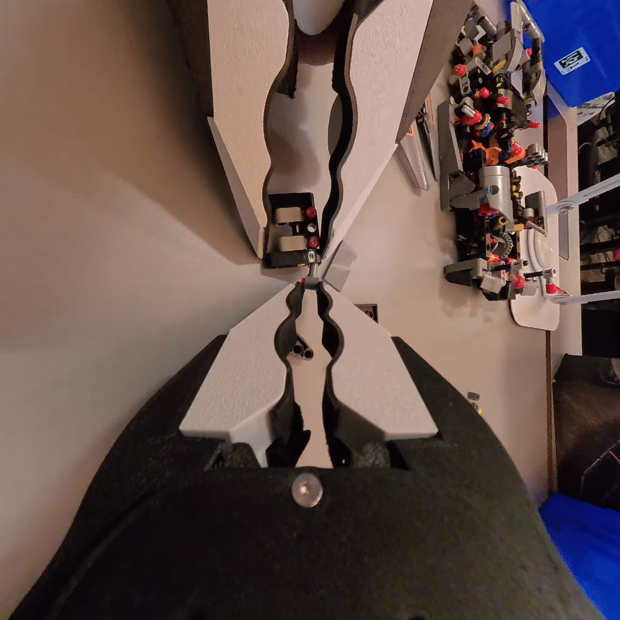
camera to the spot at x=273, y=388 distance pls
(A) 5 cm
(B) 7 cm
(B) 7 cm
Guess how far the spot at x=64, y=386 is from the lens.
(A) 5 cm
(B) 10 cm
(B) 10 cm
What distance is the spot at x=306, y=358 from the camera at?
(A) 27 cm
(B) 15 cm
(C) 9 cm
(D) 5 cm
(B) 15 cm
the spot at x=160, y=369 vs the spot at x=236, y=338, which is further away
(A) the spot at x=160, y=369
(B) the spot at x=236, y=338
(A) the spot at x=160, y=369
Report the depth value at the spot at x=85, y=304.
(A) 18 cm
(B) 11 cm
(B) 11 cm
